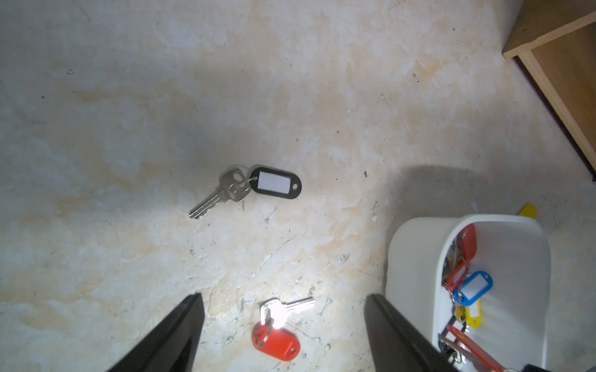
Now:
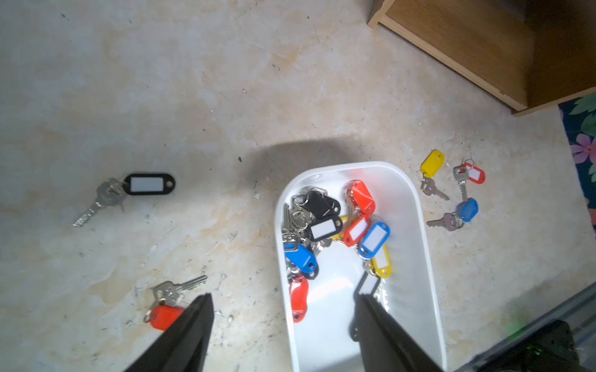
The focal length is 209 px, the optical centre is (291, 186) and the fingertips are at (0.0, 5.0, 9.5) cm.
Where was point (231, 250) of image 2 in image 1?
[340, 274]
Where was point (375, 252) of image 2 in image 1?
[473, 301]
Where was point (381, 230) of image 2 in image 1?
[483, 280]
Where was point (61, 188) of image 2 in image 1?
[180, 167]
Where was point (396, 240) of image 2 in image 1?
[494, 293]
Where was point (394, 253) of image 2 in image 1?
[487, 305]
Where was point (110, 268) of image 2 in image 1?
[220, 274]
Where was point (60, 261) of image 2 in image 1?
[168, 256]
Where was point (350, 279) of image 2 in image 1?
[441, 321]
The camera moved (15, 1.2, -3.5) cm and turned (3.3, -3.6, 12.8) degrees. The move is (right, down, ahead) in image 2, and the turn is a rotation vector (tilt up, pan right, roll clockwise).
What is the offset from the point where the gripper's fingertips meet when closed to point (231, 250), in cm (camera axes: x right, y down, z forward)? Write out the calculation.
In image 1: (340, 274)
Lens distortion: small
Corrected for the turn = (340, 274) rotated by (-3.3, 3.6, -12.8) degrees = (376, 275)
Disparity in x = 376 − 231 = 145 px
Pixels from centre = 376 − 291 = 85 px
Depth = (focal length × move right − pixels from centre × move ahead) ÷ disparity = (209 × 15 − 85 × (-3.5)) ÷ 145 = (3135 − (-297.5)) ÷ 145 = 3432.5 ÷ 145 = 23.7 cm
Right of the camera ≈ -6.9 cm
Down from the camera ≈ 6.9 cm
Offset = (right, down, depth) − fingertips = (-6.9, 6.9, 23.7) − (0.0, 5.0, 9.5) = (-6.9, 1.9, 14.2) cm
Would closing now pinch that exact spot? no
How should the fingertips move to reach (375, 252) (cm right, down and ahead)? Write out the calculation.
In image 1: (473, 301)
Lens distortion: small
Corrected for the turn = (473, 301) rotated by (-3.3, 3.6, -12.8) degrees = (528, 276)
Disparity in x = 528 − 375 = 153 px
Pixels from centre = 528 − 291 = 237 px
Depth = (focal length × move right − pixels from centre × move ahead) ÷ disparity = (209 × 15 − 237 × (-3.5)) ÷ 153 = (3135 − (-829.5)) ÷ 153 = 3964.5 ÷ 153 = 25.9 cm
Right of the camera ≈ 10.5 cm
Down from the camera ≈ 7.7 cm
Offset = (right, down, depth) − fingertips = (10.5, 7.7, 25.9) − (0.0, 5.0, 9.5) = (10.5, 2.7, 16.4) cm
Would closing now pinch that exact spot? no
